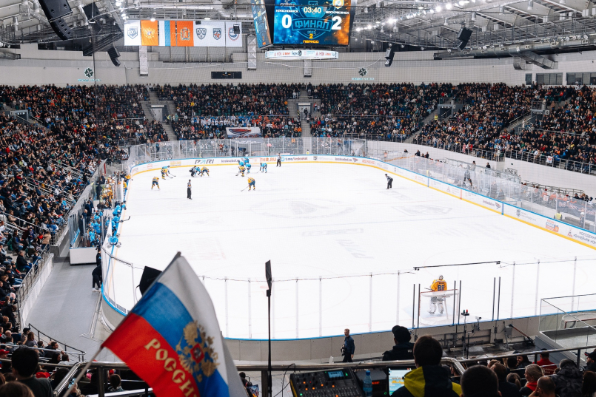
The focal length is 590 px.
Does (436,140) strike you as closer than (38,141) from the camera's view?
No

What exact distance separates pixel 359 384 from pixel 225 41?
105 feet

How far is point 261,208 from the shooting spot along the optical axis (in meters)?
26.8

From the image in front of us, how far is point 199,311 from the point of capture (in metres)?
3.21

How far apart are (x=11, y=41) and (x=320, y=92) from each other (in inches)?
1044

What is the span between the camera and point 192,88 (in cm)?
5202

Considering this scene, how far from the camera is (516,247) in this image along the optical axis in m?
20.3

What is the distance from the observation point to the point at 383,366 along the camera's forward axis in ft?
13.4

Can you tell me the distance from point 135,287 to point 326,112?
4065cm

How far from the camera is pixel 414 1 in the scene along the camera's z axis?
1227 inches

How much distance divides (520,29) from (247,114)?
23.4 m

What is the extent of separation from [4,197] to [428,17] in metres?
31.2

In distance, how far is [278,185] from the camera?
1303 inches

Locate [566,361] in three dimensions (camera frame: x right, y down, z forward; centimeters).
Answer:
(274, 167, 598)

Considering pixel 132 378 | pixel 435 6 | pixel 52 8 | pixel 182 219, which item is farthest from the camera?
pixel 435 6

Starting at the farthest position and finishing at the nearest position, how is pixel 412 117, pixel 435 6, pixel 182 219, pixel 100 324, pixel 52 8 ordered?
pixel 412 117 > pixel 435 6 > pixel 182 219 > pixel 52 8 > pixel 100 324

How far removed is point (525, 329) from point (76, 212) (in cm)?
1555

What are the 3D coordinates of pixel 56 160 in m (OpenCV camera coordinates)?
(-12.60, -1.97, 30.68)

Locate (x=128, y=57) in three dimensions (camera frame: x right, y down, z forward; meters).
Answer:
(-14.71, -12.27, 50.97)

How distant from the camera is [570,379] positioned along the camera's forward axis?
230 inches

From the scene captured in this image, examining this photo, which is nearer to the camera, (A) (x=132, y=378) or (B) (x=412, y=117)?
(A) (x=132, y=378)

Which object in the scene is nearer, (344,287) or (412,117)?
(344,287)

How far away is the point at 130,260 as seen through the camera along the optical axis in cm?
1877
